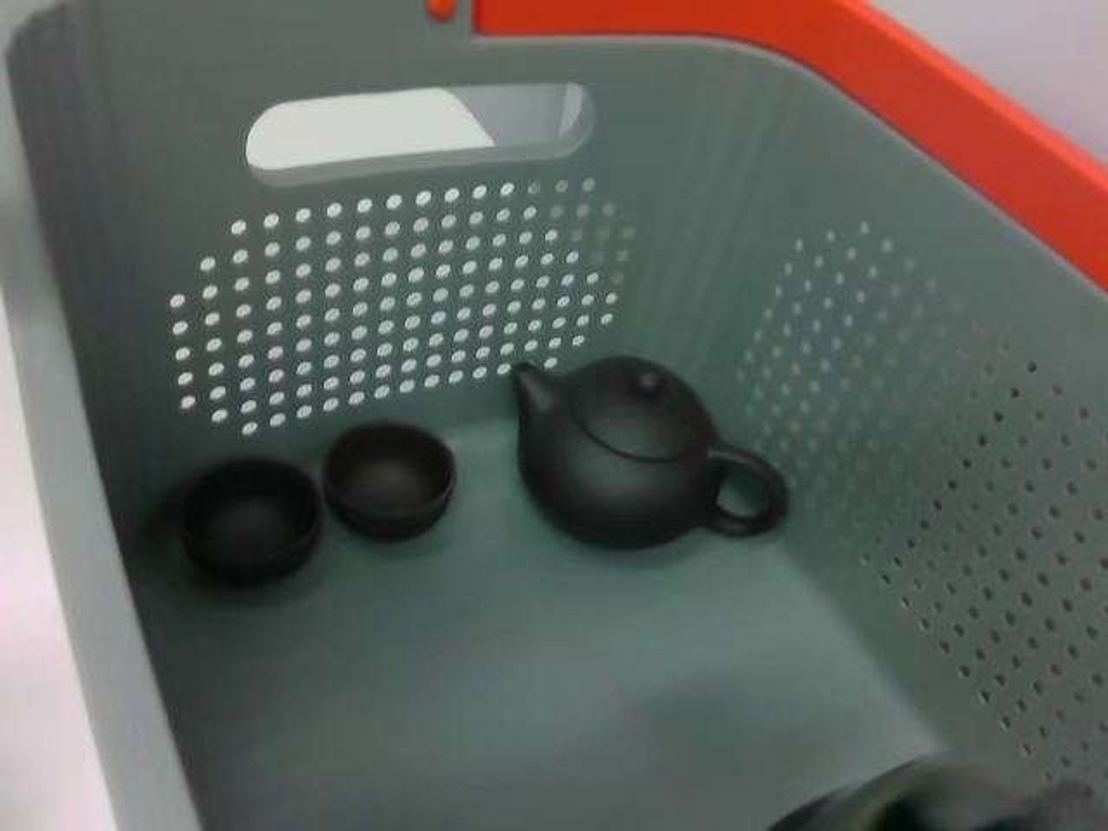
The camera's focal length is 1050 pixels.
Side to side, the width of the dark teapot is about 8.1 cm.
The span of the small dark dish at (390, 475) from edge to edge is 4.7 cm.
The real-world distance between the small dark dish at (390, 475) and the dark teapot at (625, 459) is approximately 8.8 cm.
